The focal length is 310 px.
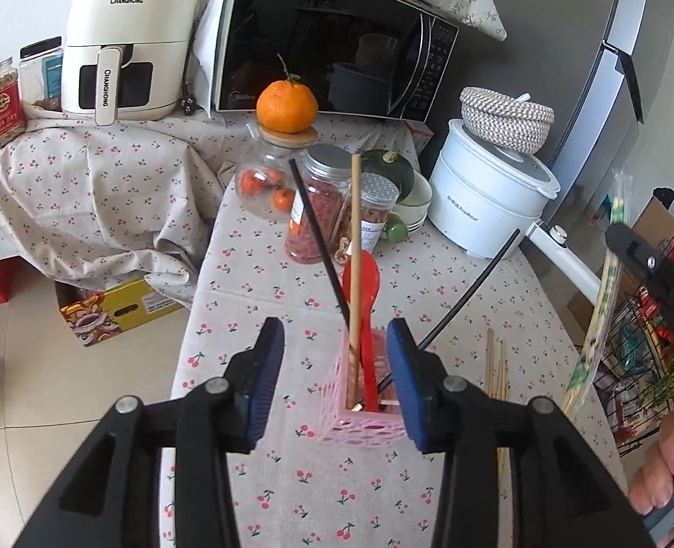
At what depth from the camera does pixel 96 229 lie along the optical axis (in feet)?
1.316

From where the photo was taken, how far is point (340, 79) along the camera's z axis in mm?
452

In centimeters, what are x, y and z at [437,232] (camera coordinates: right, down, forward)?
(18.3, -7.4, 53.7)

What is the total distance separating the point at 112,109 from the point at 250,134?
0.239 meters

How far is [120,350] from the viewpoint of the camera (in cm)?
52.6

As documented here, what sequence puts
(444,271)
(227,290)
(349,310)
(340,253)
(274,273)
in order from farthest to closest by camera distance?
(444,271) → (340,253) → (274,273) → (227,290) → (349,310)

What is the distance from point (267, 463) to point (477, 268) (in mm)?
437

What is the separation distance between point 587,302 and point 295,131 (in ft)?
4.052

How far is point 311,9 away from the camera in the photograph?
32.8 cm

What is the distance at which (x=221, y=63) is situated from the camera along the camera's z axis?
33.8cm

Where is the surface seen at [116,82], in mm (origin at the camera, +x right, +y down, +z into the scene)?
(-297, -248, 274)

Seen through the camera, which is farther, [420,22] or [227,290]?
[420,22]

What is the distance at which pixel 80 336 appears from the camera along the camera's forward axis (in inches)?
18.11

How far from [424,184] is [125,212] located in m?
0.517

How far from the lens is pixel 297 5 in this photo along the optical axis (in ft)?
1.037

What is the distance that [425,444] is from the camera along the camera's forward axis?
0.232ft

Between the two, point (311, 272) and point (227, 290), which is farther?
point (311, 272)

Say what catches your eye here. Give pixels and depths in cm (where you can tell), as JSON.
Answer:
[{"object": "microwave", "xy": [328, 44], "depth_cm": 39.0}, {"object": "air fryer", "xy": [122, 39], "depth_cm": 26.2}, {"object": "pink lattice utensil holder", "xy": [366, 416], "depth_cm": 18.7}, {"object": "red spoon", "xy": [363, 295], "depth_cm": 21.2}, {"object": "holder stand spice jars", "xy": [320, 205]}, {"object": "cherry-print tablecloth", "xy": [338, 501], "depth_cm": 21.9}]
